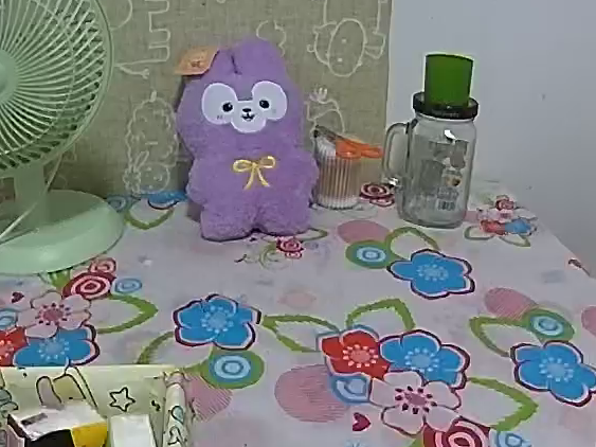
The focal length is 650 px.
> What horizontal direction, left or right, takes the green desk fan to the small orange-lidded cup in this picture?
Right
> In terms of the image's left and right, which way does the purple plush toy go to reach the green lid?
Right
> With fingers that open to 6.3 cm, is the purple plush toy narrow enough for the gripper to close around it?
No
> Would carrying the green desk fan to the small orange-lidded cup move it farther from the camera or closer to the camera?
Farther
